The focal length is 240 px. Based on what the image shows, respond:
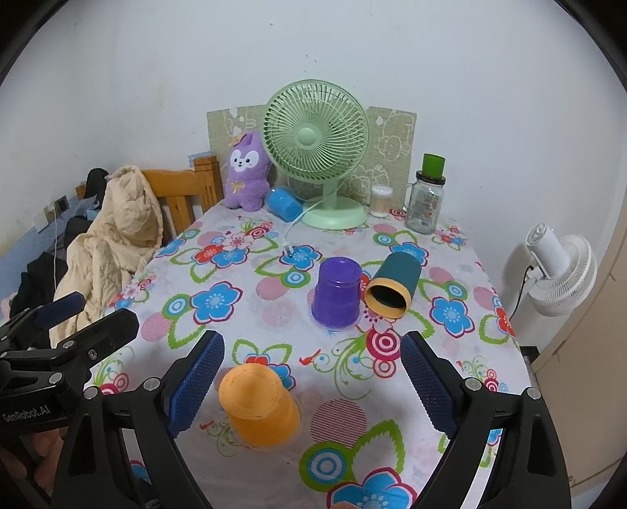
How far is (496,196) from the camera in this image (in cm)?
55.1

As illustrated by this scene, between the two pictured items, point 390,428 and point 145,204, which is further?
point 145,204

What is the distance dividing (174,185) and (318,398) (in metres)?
0.780

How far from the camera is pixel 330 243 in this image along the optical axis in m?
0.496

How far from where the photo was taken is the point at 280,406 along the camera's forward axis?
16.4 centimetres

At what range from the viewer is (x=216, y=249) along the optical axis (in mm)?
480

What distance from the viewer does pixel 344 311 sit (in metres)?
0.296

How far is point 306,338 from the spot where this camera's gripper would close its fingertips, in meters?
0.185

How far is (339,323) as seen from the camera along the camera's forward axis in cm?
30.7

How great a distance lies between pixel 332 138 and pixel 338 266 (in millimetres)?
248

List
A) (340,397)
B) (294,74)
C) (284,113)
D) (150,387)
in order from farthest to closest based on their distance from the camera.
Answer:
1. (294,74)
2. (284,113)
3. (340,397)
4. (150,387)

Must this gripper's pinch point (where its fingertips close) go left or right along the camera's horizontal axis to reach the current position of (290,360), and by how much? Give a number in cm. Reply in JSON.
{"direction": "left", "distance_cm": 2.7}

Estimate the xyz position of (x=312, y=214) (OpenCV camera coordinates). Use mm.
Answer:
(2, -127, 562)

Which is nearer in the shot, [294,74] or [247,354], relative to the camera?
[247,354]

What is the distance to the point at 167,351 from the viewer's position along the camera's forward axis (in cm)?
27.6

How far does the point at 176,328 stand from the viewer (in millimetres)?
310

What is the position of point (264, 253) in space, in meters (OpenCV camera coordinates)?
(-0.092, -0.029, 0.465)

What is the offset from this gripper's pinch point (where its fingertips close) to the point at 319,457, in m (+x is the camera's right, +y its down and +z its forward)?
(0.007, 0.149, 0.054)

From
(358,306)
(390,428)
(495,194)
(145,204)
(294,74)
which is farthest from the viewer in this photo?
(145,204)

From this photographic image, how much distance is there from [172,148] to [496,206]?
108.1cm

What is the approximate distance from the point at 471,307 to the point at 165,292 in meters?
0.530

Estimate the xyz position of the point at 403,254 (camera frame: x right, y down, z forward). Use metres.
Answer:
(0.147, -0.021, 0.368)

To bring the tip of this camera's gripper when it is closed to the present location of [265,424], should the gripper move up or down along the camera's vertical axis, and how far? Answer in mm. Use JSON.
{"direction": "down", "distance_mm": 85}

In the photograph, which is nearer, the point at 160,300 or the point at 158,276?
the point at 160,300

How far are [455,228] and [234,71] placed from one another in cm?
76.3

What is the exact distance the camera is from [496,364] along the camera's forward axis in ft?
0.809

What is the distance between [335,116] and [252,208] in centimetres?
34.6
